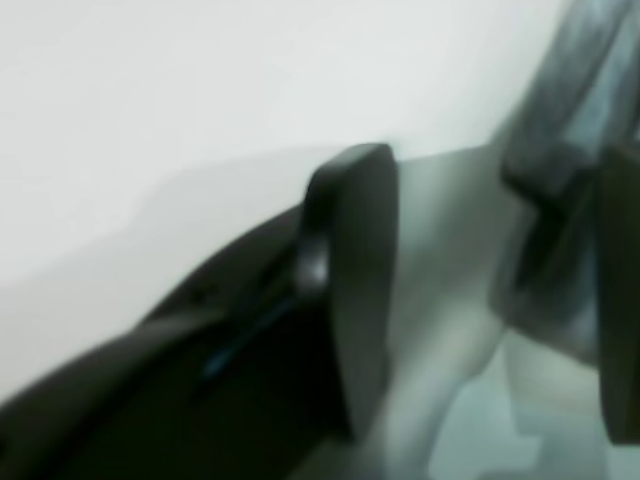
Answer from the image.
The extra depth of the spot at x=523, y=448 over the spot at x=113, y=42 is one inch.
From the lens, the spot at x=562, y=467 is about five inches away.
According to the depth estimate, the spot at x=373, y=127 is four inches from the camera.
